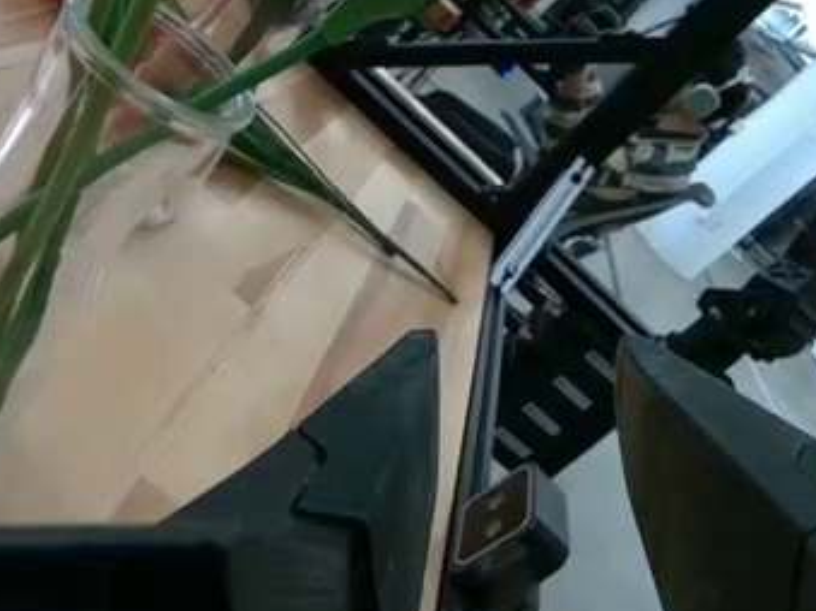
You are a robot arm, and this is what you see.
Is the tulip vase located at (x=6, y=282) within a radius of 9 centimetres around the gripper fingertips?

no

